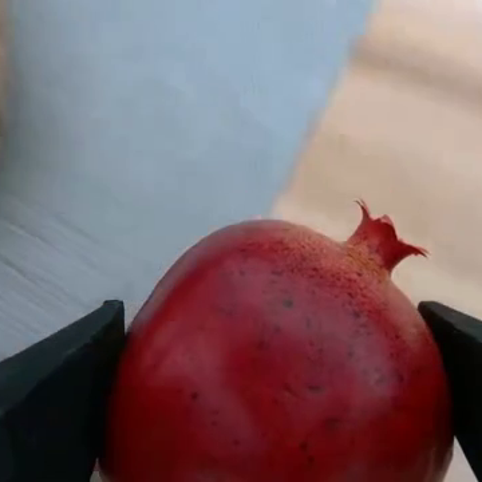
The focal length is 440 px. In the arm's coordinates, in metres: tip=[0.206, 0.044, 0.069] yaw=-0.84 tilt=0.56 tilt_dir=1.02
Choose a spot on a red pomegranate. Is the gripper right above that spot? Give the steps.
Red pomegranate: pixel (279, 355)
Spot straight below the gripper: (280, 317)
Offset right in the image ≈ 0.003 m
Offset up in the image ≈ -0.008 m
Image right, in the arm's axes = (cos(yaw), sin(yaw)) = (cos(-0.84), sin(-0.84)) = (0.667, -0.745)
Image up, in the arm's axes = (-sin(yaw), cos(yaw)) = (0.745, 0.667)
Move = offset right × image right + offset up × image up = 0.003 × (0.667, -0.745) + (-0.008) × (0.745, 0.667) = (-0.004, -0.008) m
New position = tip + move = (0.206, 0.044) + (-0.004, -0.008) = (0.202, 0.036) m
Distance to move = √((-0.004)² + (-0.008)²) = 0.009 m
Lined up (within 0.02 m)? 0.009 < 0.02, so yes
